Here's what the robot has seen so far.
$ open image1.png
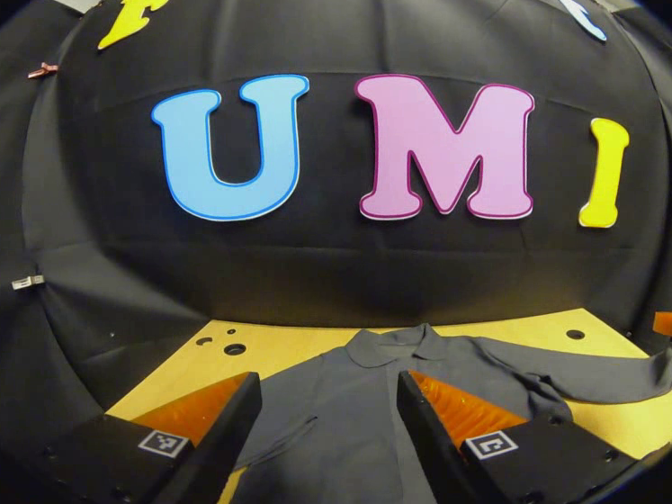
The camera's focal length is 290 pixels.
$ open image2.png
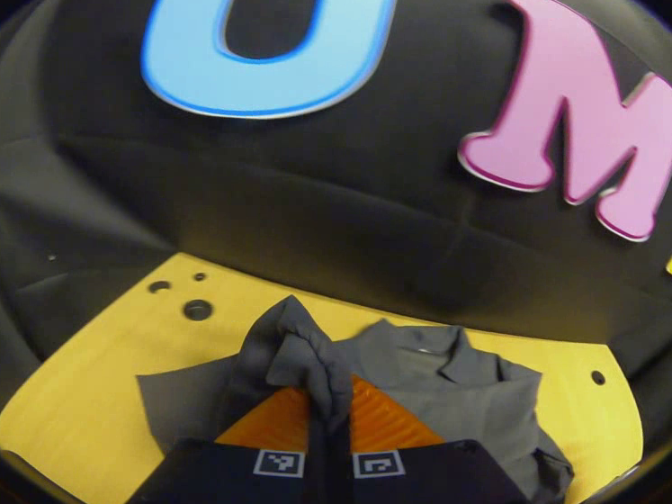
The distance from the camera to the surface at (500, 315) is forty-three centimetres.
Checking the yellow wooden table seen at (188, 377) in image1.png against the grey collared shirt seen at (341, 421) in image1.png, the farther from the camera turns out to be the yellow wooden table.
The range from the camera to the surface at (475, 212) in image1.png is forty-nine centimetres.
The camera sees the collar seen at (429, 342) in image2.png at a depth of forty-four centimetres.
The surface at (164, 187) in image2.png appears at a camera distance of thirty-seven centimetres.
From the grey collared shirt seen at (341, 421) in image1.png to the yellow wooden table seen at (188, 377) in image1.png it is thirty-three centimetres.
